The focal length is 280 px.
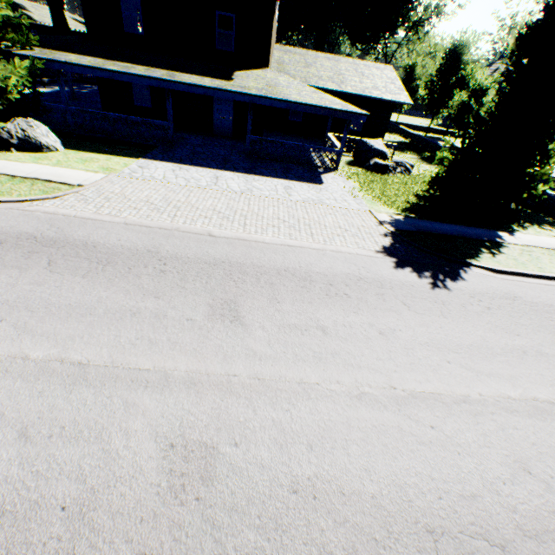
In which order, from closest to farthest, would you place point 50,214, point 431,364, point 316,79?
point 431,364
point 50,214
point 316,79

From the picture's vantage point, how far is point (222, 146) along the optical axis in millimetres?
16328

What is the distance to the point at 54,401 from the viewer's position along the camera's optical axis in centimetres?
377

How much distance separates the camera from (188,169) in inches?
478

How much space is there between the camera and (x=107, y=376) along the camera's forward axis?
415 cm

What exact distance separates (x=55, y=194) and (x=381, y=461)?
1048 cm

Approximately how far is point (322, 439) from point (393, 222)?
28.6ft

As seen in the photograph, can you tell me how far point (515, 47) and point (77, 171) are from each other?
1777 cm

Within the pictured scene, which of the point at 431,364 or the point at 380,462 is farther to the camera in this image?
the point at 431,364

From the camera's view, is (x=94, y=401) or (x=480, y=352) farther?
(x=480, y=352)

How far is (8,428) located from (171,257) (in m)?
4.15

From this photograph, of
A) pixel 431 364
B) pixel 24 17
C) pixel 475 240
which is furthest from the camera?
pixel 24 17

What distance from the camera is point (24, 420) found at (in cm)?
354

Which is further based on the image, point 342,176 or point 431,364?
point 342,176

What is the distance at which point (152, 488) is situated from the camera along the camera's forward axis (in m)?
3.18

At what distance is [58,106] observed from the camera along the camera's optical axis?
1359 cm

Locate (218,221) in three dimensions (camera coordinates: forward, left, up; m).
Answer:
(8.53, 1.83, 1.72)

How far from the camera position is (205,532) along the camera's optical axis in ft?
9.70

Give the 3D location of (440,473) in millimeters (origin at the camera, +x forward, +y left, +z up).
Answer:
(3758, -2202, -2648)

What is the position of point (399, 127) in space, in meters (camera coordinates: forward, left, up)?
(33.12, -14.54, 17.96)

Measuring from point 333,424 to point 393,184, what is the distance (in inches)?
553

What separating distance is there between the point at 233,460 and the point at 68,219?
7.46 m

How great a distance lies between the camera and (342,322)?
5820mm
